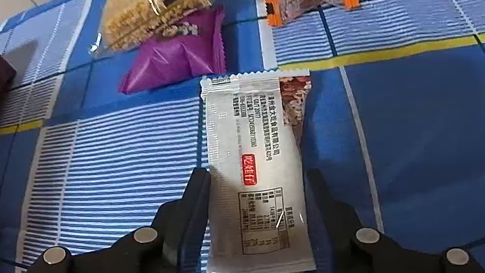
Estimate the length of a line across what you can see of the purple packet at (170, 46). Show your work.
Physical size ≈ 3.2 cm
Opposite edges: (166, 26), (178, 81)
Apparent size = √((178 - 166)² + (81 - 26)²) = 56 px
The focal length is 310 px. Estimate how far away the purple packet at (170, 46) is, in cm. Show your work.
Depth = focal length × physical size / apparent size = 310 × 3.2 / 56 = 17.7 cm
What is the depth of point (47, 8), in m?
0.301
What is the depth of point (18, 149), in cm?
18.7
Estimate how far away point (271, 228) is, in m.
0.104
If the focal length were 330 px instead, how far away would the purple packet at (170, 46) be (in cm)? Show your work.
Depth = focal length × physical size / apparent size = 330 × 3.2 / 56 = 18.9 cm
